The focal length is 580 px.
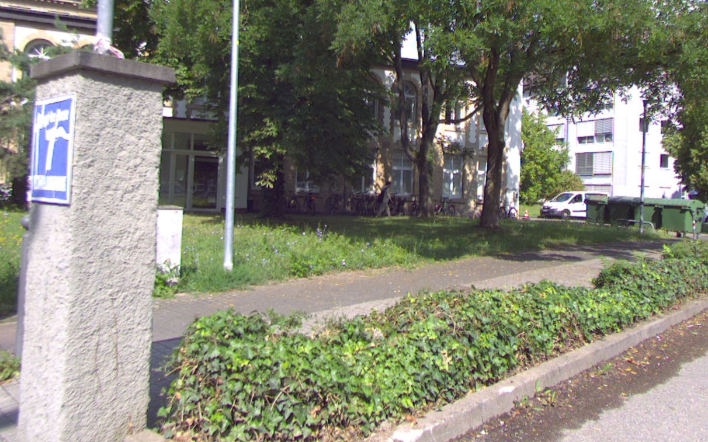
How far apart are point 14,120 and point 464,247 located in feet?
45.6

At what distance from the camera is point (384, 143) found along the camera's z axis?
28.9 metres

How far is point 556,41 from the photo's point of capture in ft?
27.8

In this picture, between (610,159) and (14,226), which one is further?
(610,159)

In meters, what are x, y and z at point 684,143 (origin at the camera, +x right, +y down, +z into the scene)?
(21.93, -4.96, 38.46)

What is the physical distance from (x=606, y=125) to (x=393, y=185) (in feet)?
112

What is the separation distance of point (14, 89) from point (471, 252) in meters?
14.9

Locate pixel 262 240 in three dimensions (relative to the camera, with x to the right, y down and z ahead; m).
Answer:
(-1.85, 0.37, 11.79)

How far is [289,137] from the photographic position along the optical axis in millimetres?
13532

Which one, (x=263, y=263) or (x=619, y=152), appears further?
(x=619, y=152)

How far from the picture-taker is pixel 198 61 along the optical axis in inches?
489

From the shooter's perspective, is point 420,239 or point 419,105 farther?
point 419,105

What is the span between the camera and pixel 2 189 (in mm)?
18680

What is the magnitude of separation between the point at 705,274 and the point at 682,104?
6.57 metres

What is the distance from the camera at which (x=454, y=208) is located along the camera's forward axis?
28.2m

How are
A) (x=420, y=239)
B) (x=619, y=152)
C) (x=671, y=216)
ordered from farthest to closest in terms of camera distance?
(x=619, y=152)
(x=671, y=216)
(x=420, y=239)

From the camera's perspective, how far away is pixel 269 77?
529 inches

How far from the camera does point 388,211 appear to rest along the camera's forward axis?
25.6 m

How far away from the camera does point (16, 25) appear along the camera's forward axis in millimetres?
23071

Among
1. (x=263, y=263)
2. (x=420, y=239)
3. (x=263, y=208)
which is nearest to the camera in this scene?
(x=263, y=263)

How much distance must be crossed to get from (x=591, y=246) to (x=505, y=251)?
3243mm

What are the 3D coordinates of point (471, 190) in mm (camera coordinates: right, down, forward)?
(6217, -1575, 30702)

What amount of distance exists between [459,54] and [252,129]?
7.57 m
